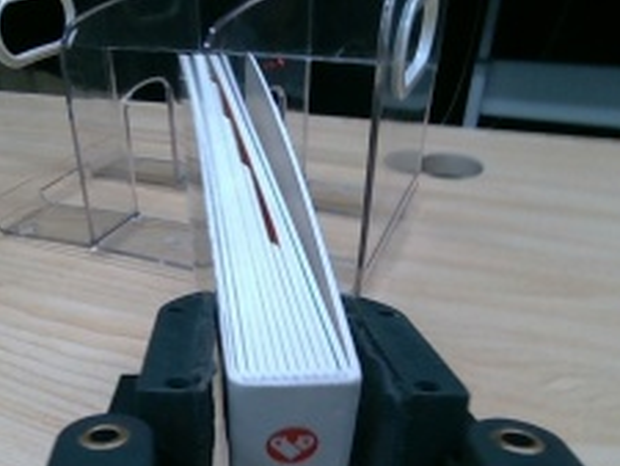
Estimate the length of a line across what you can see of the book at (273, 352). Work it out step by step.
Real size ≈ 1.8 cm
Edges: (224, 357), (353, 346)
Size in pixels = √((353 - 224)² + (357 - 346)²) = 129 px
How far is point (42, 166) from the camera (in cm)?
40.8
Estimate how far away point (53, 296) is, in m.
0.327
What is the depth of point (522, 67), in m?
1.586
